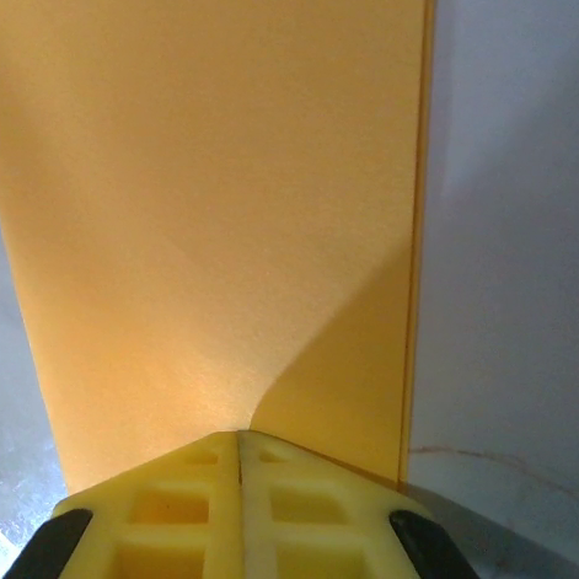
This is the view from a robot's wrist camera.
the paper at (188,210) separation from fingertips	0.05 metres
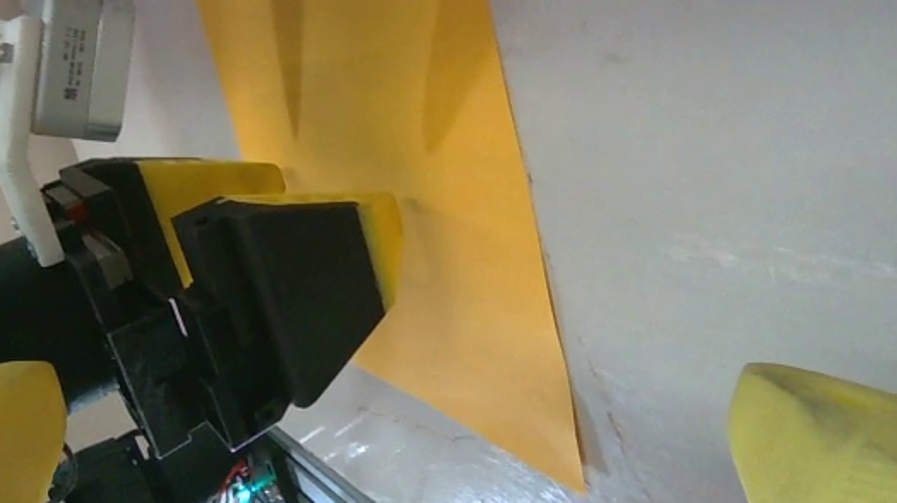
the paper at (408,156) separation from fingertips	0.14 metres
